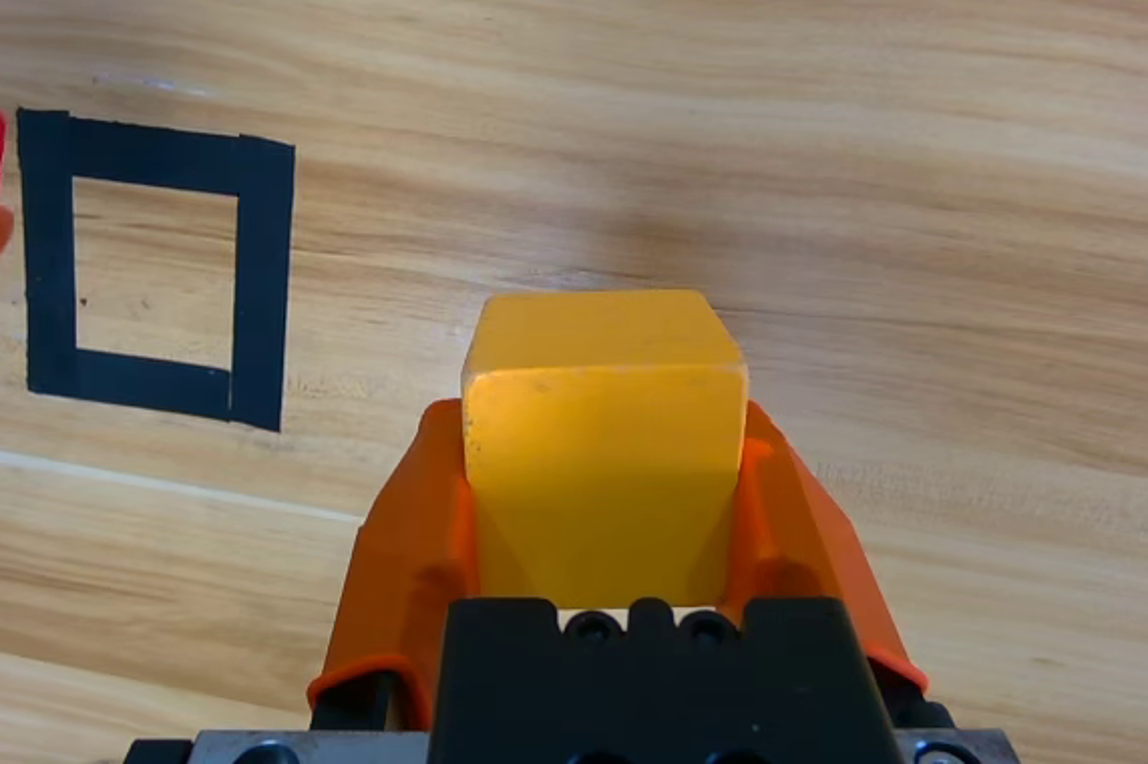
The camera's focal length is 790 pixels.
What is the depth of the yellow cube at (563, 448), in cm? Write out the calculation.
Real size ≈ 4.1 cm
Endpoints: (465, 448), (740, 448)
Apparent size = 740 - 465 = 275 px
Depth = focal length · real size / apparent size = 790 · 4.1 / 275 = 11.8 cm
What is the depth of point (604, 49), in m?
0.24
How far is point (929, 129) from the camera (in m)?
0.24
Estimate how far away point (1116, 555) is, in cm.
26.4
